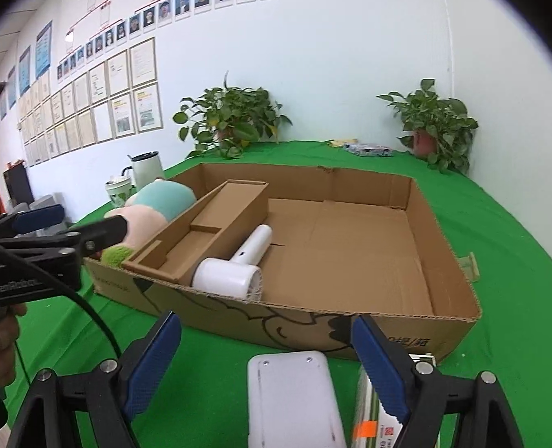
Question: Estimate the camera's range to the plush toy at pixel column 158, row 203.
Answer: I'd say 12.4 inches.

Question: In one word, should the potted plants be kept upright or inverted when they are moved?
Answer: Upright

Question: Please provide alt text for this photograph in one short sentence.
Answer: An open cardboard box holding several items rests on a green-covered table, with potted plants behind it.

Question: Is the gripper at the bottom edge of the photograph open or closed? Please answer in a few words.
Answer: The gripper is open.

